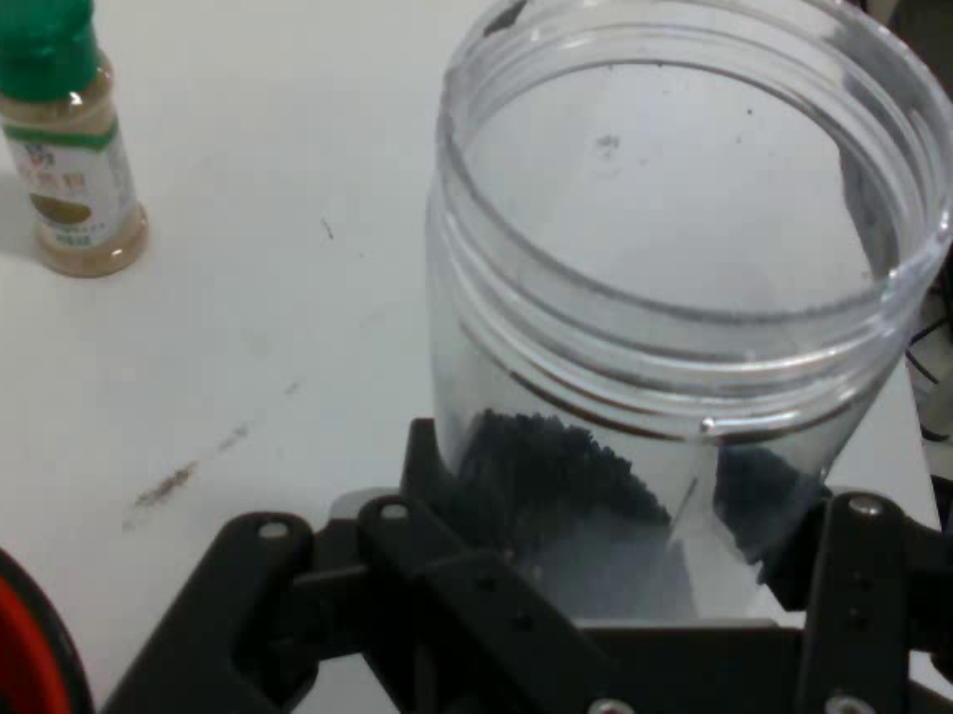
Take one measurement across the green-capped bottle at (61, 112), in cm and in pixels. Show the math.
Actual size ≈ 3.3 cm
Edge pixels: (4, 131), (113, 97)
Size in pixels = √((113 - 4)² + (131 - 97)²) = 114 px
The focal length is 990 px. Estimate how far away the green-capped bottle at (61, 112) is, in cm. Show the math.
Depth = focal length × actual size / size in pixels = 990 × 3.3 / 114 = 28.7 cm
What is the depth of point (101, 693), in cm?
27.2
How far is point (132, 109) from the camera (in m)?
0.405
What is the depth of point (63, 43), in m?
0.281
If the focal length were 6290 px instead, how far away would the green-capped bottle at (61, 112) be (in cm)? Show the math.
Depth = focal length × actual size / size in pixels = 6290 × 3.3 / 114 = 182.1 cm
